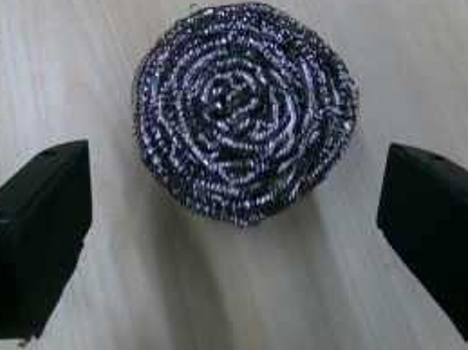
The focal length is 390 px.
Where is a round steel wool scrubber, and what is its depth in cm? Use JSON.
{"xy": [246, 112], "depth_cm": 9.4}
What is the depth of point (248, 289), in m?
0.127
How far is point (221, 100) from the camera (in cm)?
9.4
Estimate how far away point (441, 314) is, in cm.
12.5
